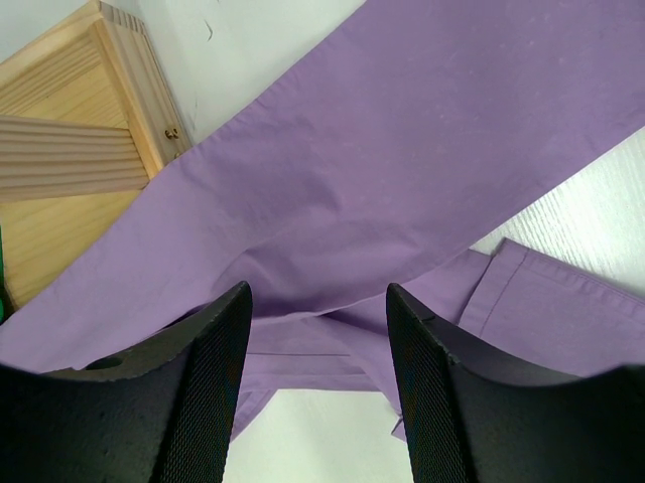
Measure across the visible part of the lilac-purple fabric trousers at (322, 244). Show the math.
Actual size ~ 29.2 cm
Edge pixels: (322, 41), (322, 387)
Apparent size = 387 - 41 = 346 px
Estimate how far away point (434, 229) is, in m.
0.305
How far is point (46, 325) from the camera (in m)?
0.364
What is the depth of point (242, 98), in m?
0.331
